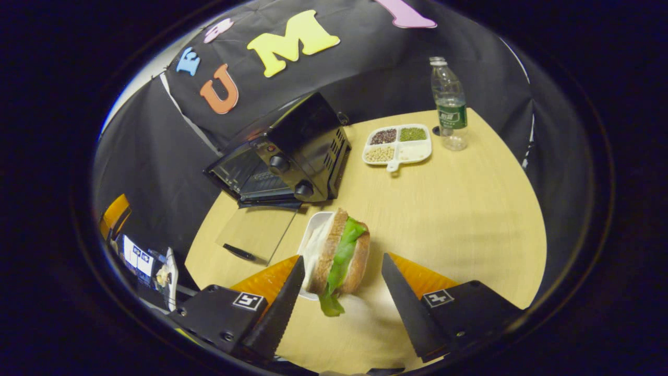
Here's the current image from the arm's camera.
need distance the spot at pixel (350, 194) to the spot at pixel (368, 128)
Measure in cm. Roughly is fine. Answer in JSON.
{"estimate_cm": 28}

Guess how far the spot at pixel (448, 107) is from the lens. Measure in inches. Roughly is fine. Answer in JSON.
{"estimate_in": 8}

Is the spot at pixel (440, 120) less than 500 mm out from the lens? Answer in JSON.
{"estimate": true}

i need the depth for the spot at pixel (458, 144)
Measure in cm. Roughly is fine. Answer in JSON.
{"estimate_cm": 26}

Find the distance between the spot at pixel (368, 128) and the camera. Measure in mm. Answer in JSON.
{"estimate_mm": 477}

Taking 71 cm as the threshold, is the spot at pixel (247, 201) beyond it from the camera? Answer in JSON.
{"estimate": false}

